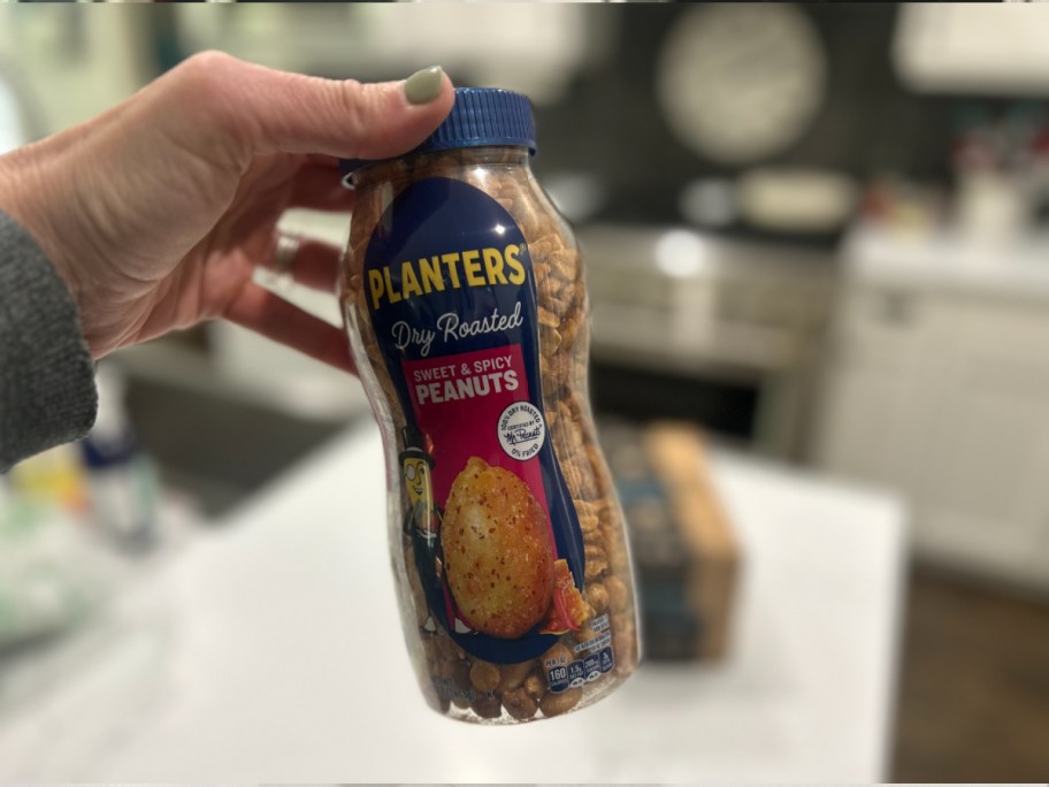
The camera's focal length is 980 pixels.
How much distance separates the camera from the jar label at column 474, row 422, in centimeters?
29.4 cm.
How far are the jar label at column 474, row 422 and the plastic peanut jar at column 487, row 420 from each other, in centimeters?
0.4 cm.
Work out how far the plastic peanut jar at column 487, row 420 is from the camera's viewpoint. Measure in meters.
0.294 m.
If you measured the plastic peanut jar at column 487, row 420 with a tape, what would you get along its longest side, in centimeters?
19.1 cm.
